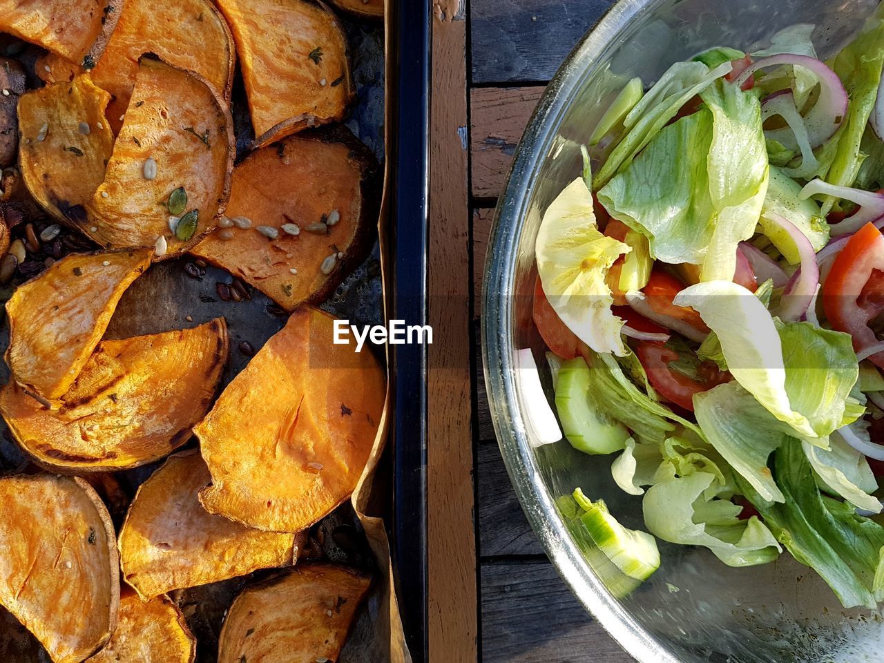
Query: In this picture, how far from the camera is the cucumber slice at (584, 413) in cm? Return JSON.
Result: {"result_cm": 31.7}
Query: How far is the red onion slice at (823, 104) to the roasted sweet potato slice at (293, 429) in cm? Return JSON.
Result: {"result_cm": 22.9}
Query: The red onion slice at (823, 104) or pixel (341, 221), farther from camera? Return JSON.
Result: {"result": "pixel (341, 221)"}
